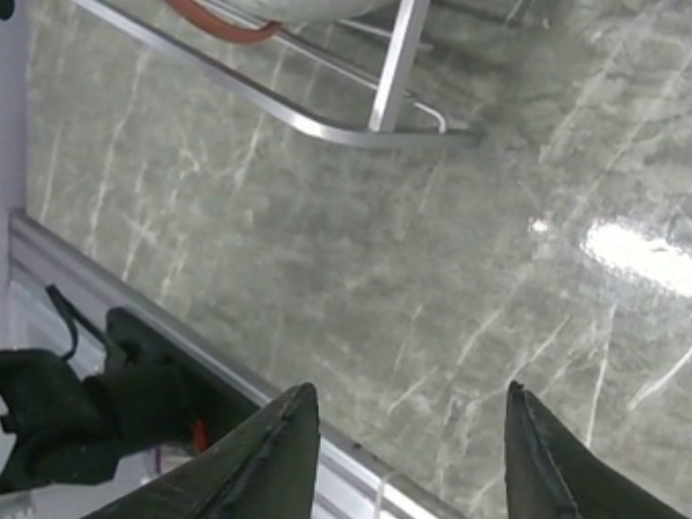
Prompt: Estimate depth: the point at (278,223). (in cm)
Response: 50.6 cm.

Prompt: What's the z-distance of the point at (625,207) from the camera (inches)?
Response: 13.2 in.

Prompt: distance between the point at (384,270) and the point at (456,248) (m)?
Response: 0.053 m.

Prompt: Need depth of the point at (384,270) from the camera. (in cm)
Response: 44.4 cm.

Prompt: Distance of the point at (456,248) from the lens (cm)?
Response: 40.5 cm.

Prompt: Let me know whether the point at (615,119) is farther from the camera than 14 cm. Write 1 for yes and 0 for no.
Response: 1

